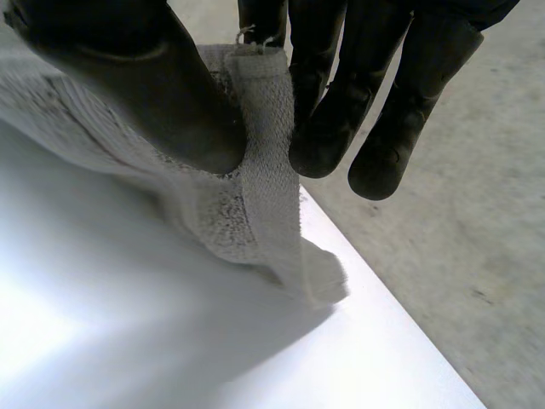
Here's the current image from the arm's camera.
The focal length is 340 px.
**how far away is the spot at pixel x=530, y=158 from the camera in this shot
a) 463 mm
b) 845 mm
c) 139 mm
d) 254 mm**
a) 463 mm

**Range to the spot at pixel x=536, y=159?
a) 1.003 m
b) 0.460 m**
b) 0.460 m

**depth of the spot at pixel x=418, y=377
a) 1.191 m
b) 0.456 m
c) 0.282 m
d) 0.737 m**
b) 0.456 m

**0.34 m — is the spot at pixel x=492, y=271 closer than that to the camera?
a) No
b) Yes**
a) No

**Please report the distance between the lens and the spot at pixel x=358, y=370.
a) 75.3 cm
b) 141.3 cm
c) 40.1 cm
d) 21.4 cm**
c) 40.1 cm

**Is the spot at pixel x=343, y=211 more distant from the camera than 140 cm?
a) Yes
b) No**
b) No

